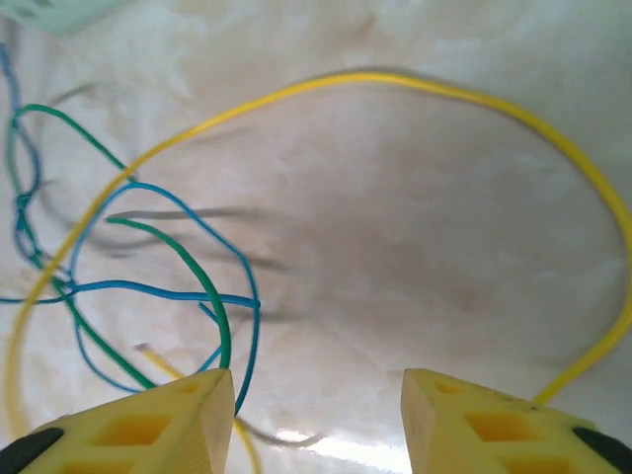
forward distance from fingertips along the approach axis to the white basket at column 55, row 17:
16cm
the white basket at column 55, row 17 lateral offset from jaws:
13cm to the left
Camera frame vertical offset sign from the tool axis for the white basket at column 55, row 17:
up
